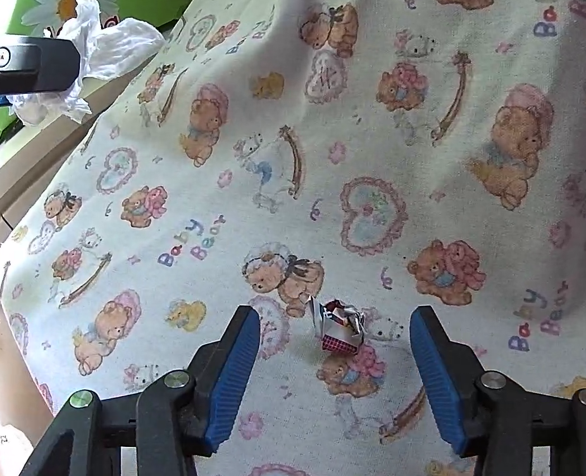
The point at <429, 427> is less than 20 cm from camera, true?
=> Yes
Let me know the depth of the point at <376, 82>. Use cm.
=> Seen from the camera, the point at <376, 82> lies at a depth of 14.6 cm.
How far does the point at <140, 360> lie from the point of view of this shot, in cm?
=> From the viewpoint of this photo, the point at <140, 360> is 13.5 cm away.
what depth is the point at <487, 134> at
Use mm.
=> The point at <487, 134> sits 113 mm from the camera.
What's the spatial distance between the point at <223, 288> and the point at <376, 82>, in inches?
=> Going straight from the point at <223, 288> to the point at <376, 82> covers 4.7 in.
